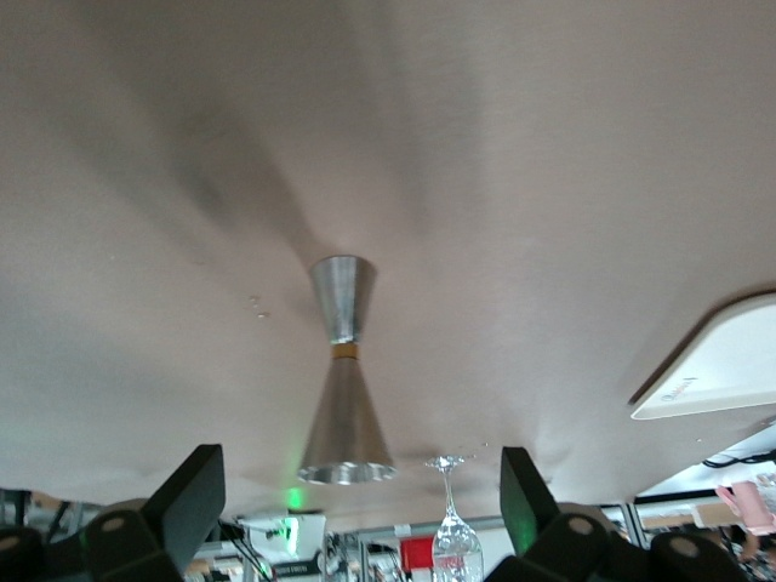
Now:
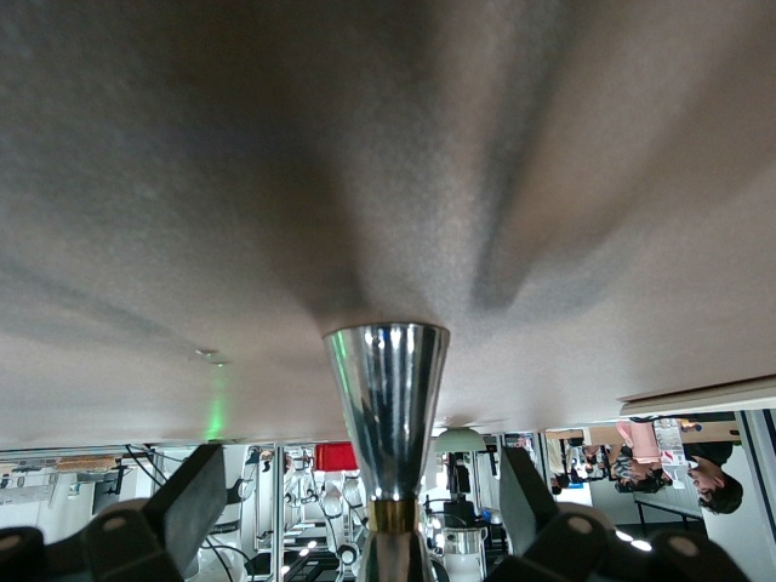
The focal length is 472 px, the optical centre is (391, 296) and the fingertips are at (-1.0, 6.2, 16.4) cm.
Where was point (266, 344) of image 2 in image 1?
[282, 287]
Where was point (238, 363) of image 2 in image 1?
[273, 312]
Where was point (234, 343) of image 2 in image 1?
[265, 283]
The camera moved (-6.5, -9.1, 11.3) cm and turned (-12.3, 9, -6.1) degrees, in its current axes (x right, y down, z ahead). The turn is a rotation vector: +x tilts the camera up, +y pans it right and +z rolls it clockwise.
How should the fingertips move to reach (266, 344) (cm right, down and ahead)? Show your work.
Match in image 1: (282, 287)
Lens distortion: small
Corrected for the turn = (282, 287) rotated by (12.3, -9, 6.1) degrees = (203, 164)
Shift in y = 164 − 344 = -180 px
Pixels from centre = 164 − 296 = -132 px
Depth = (focal length × move down − pixels from centre × move ahead) ÷ shift = (472 × (-9.1) − (-132) × 11.3) ÷ (-180) = (-4295.2 − (-1491.6)) ÷ (-180) = -2803.6 ÷ (-180) = 15.6 cm
Right of the camera = (x − centre x) × depth ÷ focal length = (266 − 391) × 15.6 ÷ 472 = -4.1 cm
Down from the camera = (y − centre y) × depth ÷ focal length = (344 − 296) × 15.6 ÷ 472 = 1.6 cm
From the fingertips = (right, down, depth) − fingertips = (-4.1, 1.6, 15.6) − (-1.0, 6.2, 16.4) = (-3.1, -4.6, -0.8) cm
Would closing now pinch that exact spot? no
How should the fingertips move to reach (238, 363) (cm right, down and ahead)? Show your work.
Match in image 1: (273, 312)
Lens distortion: small
Corrected for the turn = (273, 312) rotated by (12.3, -9, 6.1) degrees = (191, 190)
Shift in y = 190 − 363 = -173 px
Pixels from centre = 190 − 296 = -106 px
Depth = (focal length × move down − pixels from centre × move ahead) ÷ shift = (472 × (-9.1) − (-106) × 11.3) ÷ (-173) = (-4295.2 − (-1197.8)) ÷ (-173) = -3097.4 ÷ (-173) = 17.9 cm
Right of the camera = (x − centre x) × depth ÷ focal length = (238 − 391) × 17.9 ÷ 472 = -5.8 cm
Down from the camera = (y − centre y) × depth ÷ focal length = (363 − 296) × 17.9 ÷ 472 = 2.5 cm
From the fingertips = (right, down, depth) − fingertips = (-5.8, 2.5, 17.9) − (-1.0, 6.2, 16.4) = (-4.8, -3.7, 1.5) cm
Would closing now pinch that exact spot? no
